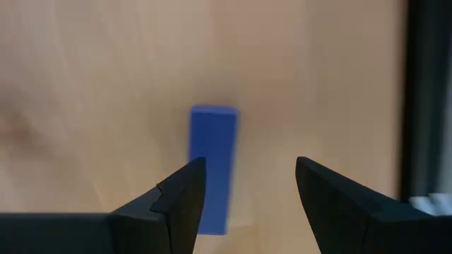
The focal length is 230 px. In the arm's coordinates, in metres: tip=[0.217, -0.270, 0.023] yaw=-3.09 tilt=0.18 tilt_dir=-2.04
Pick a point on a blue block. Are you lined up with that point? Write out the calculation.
Blue block: pixel (214, 118)
Going straight down, the gripper lands at: (233, 137)
Gap right in the image ≈ -0.016 m
Gap up in the image ≈ 0.019 m
Image right, in the arm's axes = (cos(yaw), sin(yaw)) = (cos(-3.09), sin(-3.09)) = (-0.999, -0.052)
Image up, in the arm's axes = (-sin(yaw), cos(yaw)) = (0.052, -0.999)
Move = gap right × image right + gap up × image up = -0.016 × (-0.999, -0.052) + 0.019 × (0.052, -0.999) = (0.017, -0.018) m
Target = tip + move = (0.217, -0.270) + (0.017, -0.018) = (0.234, -0.288) m
Distance to move = √(0.017² + (-0.018)²) = 0.025 m
Lined up (within 0.02 m)? 0.025 ≥ 0.02, so no
